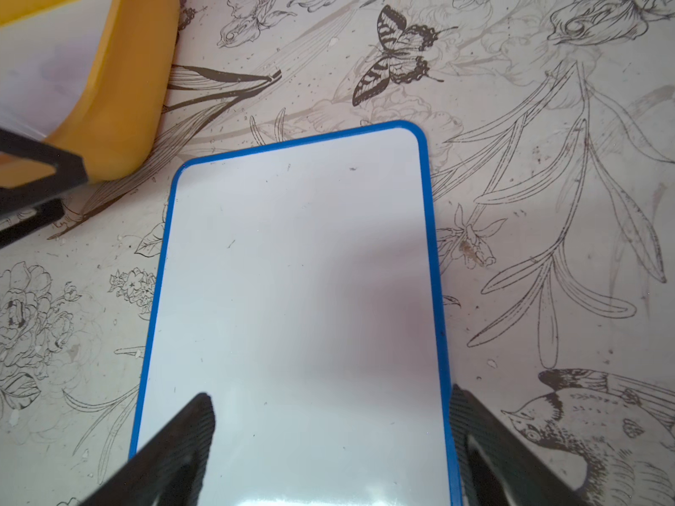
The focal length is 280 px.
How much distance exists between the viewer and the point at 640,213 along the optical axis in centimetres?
15.8

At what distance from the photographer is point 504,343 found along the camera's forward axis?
160 millimetres

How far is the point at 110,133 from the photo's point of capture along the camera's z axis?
216 mm

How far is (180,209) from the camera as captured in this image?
0.24 m

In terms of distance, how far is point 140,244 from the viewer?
0.24 metres

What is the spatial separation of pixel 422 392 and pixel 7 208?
0.23 metres

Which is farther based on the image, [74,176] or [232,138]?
[232,138]

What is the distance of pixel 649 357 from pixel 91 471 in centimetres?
35.2

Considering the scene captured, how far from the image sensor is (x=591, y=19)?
7.51 inches

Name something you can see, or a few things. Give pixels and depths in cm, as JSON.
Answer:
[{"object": "blue-framed whiteboard", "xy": [297, 263], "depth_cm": 20.2}, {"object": "yellow-orange storage box", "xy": [126, 87], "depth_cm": 22.1}]

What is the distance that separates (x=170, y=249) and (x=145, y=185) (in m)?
0.07

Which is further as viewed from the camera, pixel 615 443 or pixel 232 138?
pixel 232 138

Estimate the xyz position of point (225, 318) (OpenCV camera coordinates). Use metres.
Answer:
(-0.082, 0.045, 0.206)

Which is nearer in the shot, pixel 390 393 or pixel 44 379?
pixel 390 393

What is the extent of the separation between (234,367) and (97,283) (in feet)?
0.52

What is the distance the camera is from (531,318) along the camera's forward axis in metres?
0.16

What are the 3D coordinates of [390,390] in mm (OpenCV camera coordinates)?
(31, 75, 168)

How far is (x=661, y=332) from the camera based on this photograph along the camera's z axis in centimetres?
14.4
